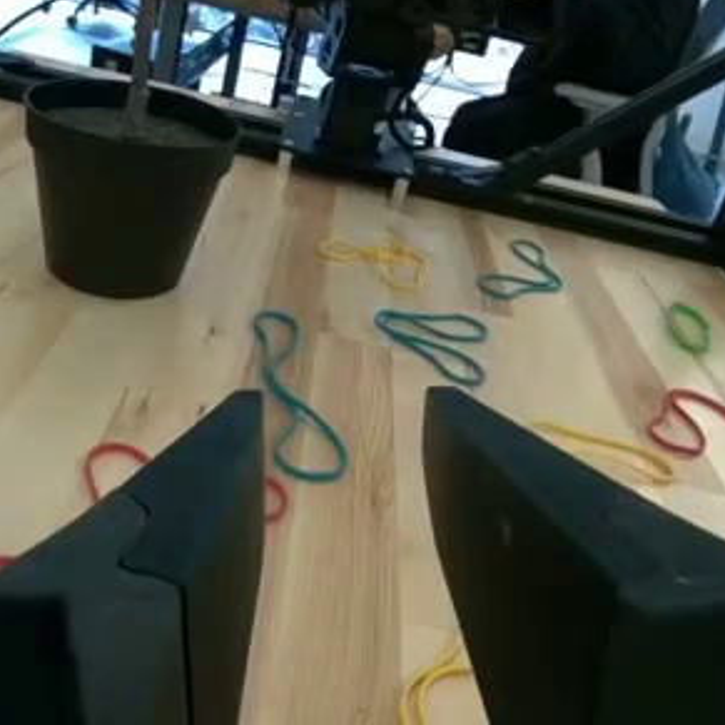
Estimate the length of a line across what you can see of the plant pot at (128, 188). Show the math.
Physical size ~ 9.6 cm
Edge pixels: (38, 189), (215, 189)
Size in pixels = 215 - 38 = 177 px
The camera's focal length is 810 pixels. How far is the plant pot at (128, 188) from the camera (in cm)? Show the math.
Distance from the camera = focal length * physical size / size in pixels = 810 * 9.6 / 177 = 43.9 cm
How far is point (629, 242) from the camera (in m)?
0.76
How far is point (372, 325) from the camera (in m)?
0.50
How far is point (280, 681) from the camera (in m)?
0.26
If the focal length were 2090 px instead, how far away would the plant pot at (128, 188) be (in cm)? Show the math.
Distance from the camera = focal length * physical size / size in pixels = 2090 * 9.6 / 177 = 113.4 cm
